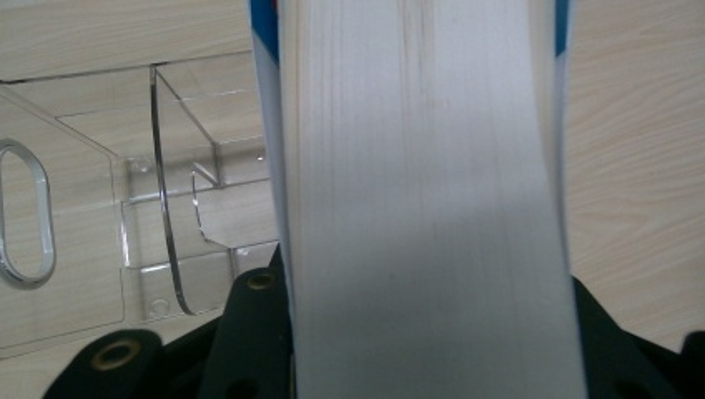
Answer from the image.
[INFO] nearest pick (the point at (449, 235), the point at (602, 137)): the point at (449, 235)
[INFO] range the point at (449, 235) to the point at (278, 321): 3.7 centimetres
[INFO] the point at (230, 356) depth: 6.2 centimetres
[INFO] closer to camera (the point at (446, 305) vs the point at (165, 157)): the point at (446, 305)
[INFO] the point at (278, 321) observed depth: 7.1 centimetres
